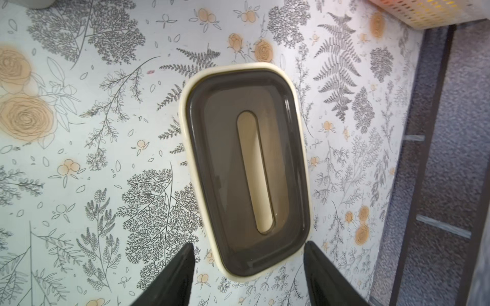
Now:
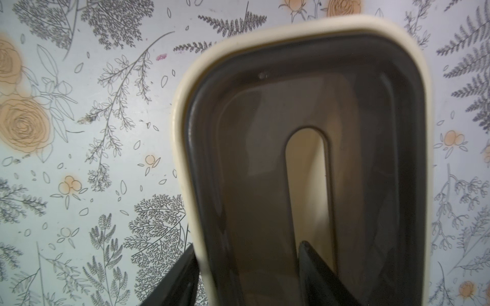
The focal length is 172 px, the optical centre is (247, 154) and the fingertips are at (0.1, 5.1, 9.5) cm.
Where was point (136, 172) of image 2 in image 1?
[129, 153]
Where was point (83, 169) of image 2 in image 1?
[82, 153]
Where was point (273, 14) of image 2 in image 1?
[224, 52]
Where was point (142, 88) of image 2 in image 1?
[136, 92]
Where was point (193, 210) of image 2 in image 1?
[194, 168]
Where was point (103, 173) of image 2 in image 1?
[101, 155]
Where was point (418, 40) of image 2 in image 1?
[304, 72]
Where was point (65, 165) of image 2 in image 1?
[65, 151]
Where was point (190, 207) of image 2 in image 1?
[192, 166]
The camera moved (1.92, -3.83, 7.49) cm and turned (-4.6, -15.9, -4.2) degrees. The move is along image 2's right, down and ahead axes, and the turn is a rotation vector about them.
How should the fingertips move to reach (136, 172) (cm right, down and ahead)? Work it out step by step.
Match in image 1: (129, 153)
Lens distortion: small
With the camera's turn undone = (129, 153) rotated by (4.6, 15.9, 4.2) degrees = (190, 134)
Parallax in x = 190 - 136 = 54 px
Pixels from centre = 190 - 247 = -57 px
Depth = (focal length * move right - pixels from centre * move ahead) / parallax = (172 * 1.92 - (-57) * 7.49) / 54 = (330.24 - (-426.93)) / 54 = 757.17 / 54 = 14.0 cm
Right of the camera = (x - centre x) * depth / focal length = (136 - 247) * 14.0 / 172 = -9.0 cm
Down from the camera = (y - centre y) * depth / focal length = (172 - 154) * 14.0 / 172 = 1.5 cm
Offset = (right, down, depth) - fingertips = (-9.0, 1.5, 14.0) - (0.1, 5.1, 9.5) = (-9.1, -3.6, 4.5) cm
Between the fingers? no
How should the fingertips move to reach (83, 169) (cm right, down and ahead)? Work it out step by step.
Match in image 1: (82, 153)
Lens distortion: small
With the camera's turn undone = (82, 153) rotated by (4.6, 15.9, 4.2) degrees = (156, 132)
Parallax in x = 156 - 83 = 73 px
Pixels from centre = 156 - 247 = -91 px
Depth = (focal length * move right - pixels from centre * move ahead) / parallax = (172 * 1.92 - (-91) * 7.49) / 73 = (330.24 - (-681.59)) / 73 = 1011.83 / 73 = 13.9 cm
Right of the camera = (x - centre x) * depth / focal length = (83 - 247) * 13.9 / 172 = -13.3 cm
Down from the camera = (y - centre y) * depth / focal length = (169 - 154) * 13.9 / 172 = 1.2 cm
Offset = (right, down, depth) - fingertips = (-13.3, 1.2, 13.9) - (0.1, 5.1, 9.5) = (-13.4, -3.9, 4.4) cm
Between the fingers? no
